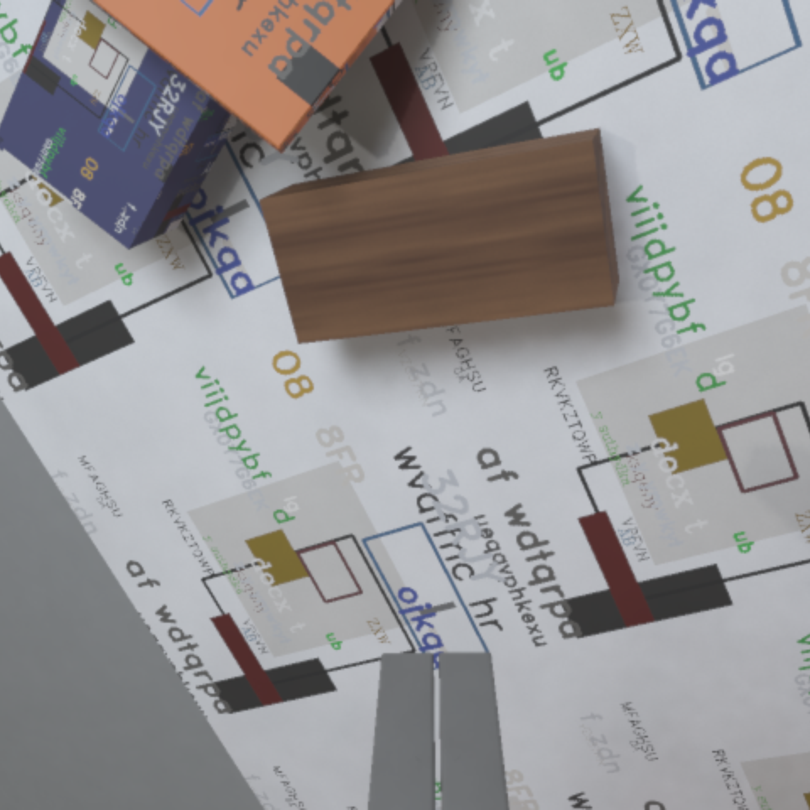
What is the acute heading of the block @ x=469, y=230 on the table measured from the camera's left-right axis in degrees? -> 13
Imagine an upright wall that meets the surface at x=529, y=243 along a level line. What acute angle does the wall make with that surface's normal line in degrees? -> 0
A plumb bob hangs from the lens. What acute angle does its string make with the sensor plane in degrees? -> 61
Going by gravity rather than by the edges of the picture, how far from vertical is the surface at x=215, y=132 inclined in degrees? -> 0
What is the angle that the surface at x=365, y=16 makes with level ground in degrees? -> 27
